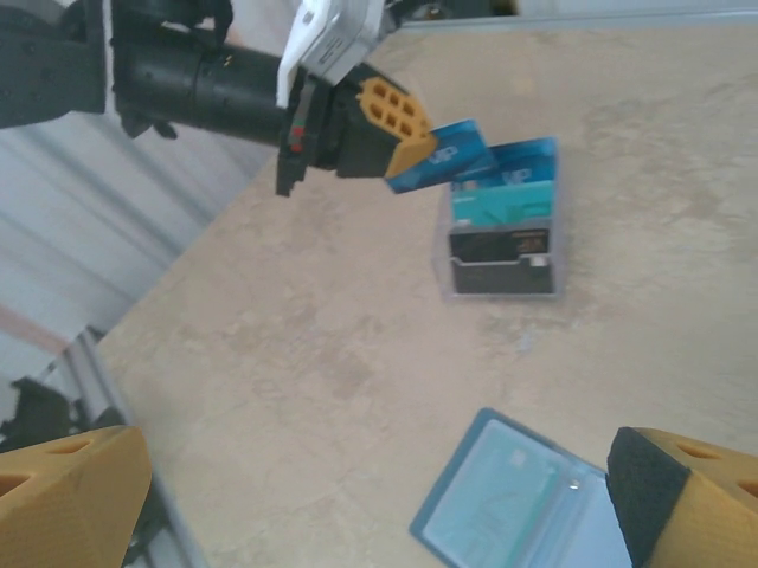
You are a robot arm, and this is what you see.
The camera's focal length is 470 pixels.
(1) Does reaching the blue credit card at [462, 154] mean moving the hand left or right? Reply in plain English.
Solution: Right.
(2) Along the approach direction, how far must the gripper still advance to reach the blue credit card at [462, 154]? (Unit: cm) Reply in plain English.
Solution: Around 26.1 cm to go.
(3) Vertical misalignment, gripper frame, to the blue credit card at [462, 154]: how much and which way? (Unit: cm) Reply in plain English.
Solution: Nudge it 0.6 cm up.
